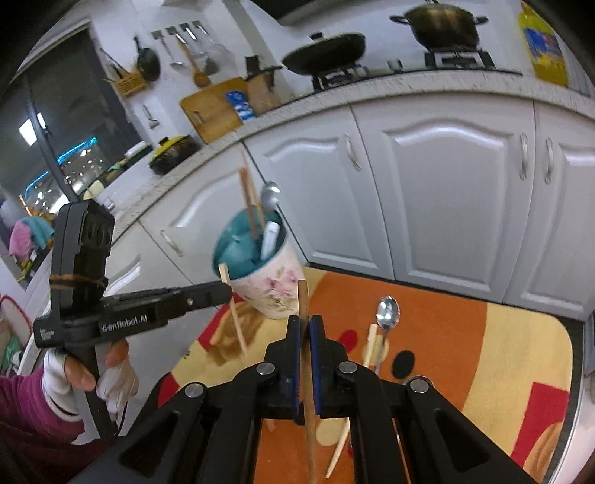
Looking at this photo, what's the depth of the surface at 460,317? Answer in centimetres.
Approximately 22.8 cm.
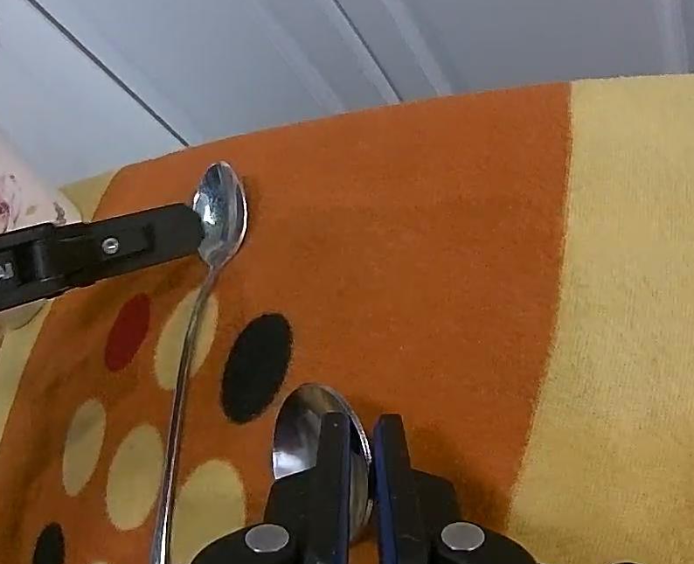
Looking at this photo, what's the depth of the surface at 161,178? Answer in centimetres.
Approximately 26.8 cm.
